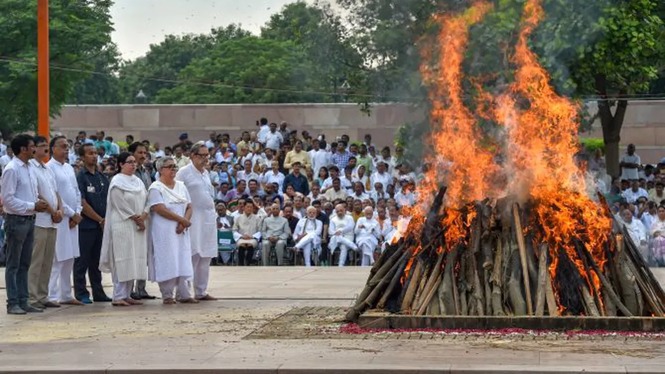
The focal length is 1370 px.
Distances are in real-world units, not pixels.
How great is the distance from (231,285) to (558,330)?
7226 millimetres

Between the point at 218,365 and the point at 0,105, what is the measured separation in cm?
3007

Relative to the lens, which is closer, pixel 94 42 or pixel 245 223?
pixel 245 223

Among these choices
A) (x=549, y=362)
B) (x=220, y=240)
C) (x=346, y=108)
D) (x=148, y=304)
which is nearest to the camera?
(x=549, y=362)

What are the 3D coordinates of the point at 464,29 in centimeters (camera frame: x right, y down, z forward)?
(147, -176, 1534)

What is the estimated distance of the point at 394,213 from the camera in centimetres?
2378

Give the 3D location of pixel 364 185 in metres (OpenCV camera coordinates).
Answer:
(0.62, -0.03, 26.95)

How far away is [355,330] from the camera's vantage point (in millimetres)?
12844

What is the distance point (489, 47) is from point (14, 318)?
9.60 m

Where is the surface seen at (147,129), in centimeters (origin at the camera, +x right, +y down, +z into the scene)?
(-534, -167, 3962)

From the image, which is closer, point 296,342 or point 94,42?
point 296,342

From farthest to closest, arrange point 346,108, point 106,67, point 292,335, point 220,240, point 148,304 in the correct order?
point 106,67 > point 346,108 > point 220,240 > point 148,304 > point 292,335

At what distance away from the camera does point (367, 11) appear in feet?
61.8

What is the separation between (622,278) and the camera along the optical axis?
1312 cm

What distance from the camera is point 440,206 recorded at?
540 inches

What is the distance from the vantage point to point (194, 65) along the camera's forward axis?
7181cm

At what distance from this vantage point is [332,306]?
15391mm

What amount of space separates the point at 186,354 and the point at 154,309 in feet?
13.6

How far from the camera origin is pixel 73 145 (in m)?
32.1

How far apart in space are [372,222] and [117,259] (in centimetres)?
843

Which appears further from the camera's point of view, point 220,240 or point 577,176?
point 220,240

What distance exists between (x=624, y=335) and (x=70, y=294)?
22.9ft

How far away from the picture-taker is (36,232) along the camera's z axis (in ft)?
50.1
